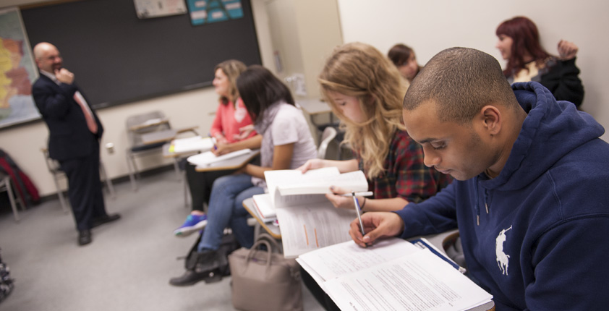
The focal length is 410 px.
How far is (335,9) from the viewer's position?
438 centimetres

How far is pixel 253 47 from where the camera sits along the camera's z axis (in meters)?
5.56

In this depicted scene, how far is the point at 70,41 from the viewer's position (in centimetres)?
481

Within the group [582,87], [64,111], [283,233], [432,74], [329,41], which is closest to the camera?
[432,74]

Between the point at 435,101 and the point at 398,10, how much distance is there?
112 inches

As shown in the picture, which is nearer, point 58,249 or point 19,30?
point 58,249

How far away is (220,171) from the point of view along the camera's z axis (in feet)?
9.63

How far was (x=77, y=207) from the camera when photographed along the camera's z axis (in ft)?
12.0

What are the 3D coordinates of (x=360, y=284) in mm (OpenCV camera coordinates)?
(127, 291, 928)

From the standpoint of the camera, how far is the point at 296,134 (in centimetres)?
228

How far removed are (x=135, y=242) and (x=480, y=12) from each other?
313 cm

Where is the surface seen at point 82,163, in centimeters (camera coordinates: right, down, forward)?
(-197, 7, 366)

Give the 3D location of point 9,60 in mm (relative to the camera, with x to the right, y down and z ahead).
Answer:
(-3308, -1067, 4613)

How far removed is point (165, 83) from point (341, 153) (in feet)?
9.69

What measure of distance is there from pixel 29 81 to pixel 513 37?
16.3 ft

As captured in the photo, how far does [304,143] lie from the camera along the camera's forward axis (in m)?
2.36

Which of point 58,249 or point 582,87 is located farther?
point 58,249

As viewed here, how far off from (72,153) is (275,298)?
2.51 meters

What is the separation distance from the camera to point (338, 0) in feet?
14.3

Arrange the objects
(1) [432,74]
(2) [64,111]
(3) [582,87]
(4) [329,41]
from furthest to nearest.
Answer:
1. (4) [329,41]
2. (2) [64,111]
3. (3) [582,87]
4. (1) [432,74]

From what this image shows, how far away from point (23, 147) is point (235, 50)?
9.16 ft

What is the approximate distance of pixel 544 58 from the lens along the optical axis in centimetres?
223

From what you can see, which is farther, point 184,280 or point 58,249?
point 58,249
